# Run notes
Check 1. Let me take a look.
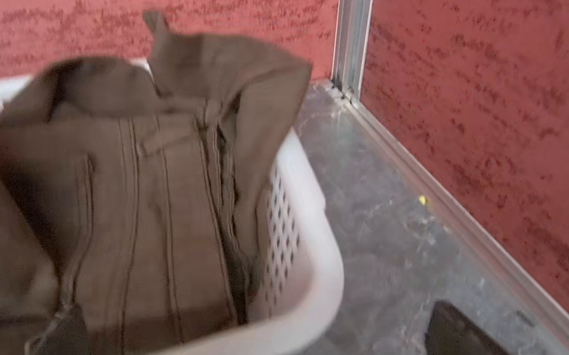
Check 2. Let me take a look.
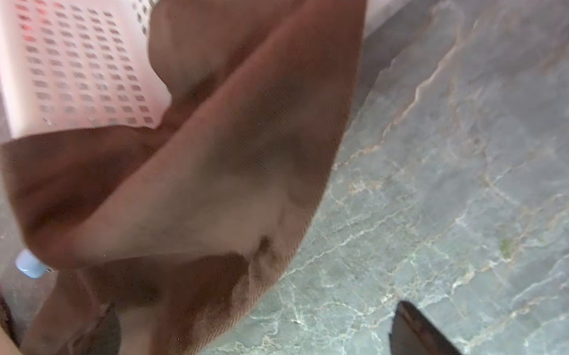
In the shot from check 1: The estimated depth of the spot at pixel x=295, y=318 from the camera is 15.9 cm.
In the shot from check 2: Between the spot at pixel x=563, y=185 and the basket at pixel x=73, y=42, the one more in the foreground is the spot at pixel x=563, y=185.
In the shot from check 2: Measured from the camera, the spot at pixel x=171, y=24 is 23.6 cm away.
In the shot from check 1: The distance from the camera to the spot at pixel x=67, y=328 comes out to 9.0 cm.
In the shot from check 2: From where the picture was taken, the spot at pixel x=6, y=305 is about 40.0 cm away.
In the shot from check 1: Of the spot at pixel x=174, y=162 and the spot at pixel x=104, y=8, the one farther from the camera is the spot at pixel x=104, y=8.
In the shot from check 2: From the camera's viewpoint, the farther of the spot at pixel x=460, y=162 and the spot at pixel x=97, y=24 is the spot at pixel x=97, y=24.
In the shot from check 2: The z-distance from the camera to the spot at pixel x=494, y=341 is 18.3 cm.
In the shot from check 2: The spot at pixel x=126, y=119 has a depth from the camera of 25.1 cm.
